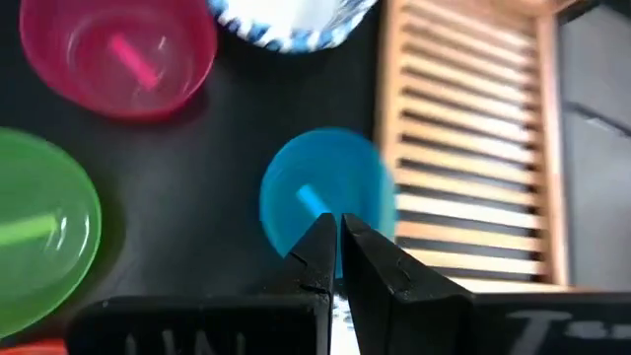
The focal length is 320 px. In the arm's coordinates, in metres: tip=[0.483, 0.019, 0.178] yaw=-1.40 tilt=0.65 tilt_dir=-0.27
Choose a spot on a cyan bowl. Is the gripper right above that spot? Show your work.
Cyan bowl: at (325, 197)
Going straight down, the gripper lands at: (263, 244)
Gap right in the picture ≈ 0.054 m
Gap up in the picture ≈ 0.041 m
Picture right, in the arm's axes = (cos(yaw), sin(yaw)) = (cos(-1.40), sin(-1.40)) = (0.170, -0.985)
Picture up, in the arm's axes = (-sin(yaw), cos(yaw)) = (0.985, 0.170)
Move = gap right × picture right + gap up × picture up = 0.054 × (0.170, -0.985) + 0.041 × (0.985, 0.170) = (0.050, -0.046) m
Target = tip + move = (0.483, 0.019) + (0.050, -0.046) = (0.533, -0.027) m
Distance to move = √(0.050² + (-0.046)²) = 0.068 m
Lined up (within 0.02 m)? 0.068 ≥ 0.02, so no
